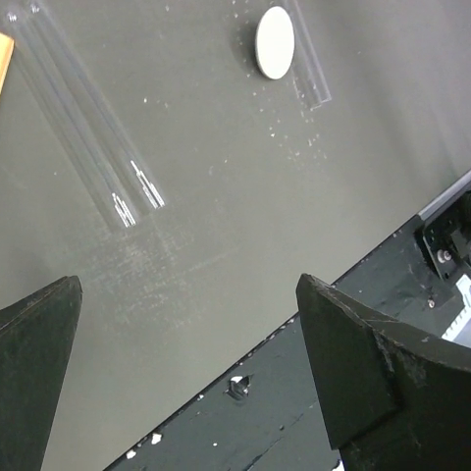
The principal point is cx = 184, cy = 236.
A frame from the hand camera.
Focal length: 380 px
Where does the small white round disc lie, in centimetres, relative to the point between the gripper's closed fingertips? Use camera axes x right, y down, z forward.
(7.1, -18.1, 15.5)
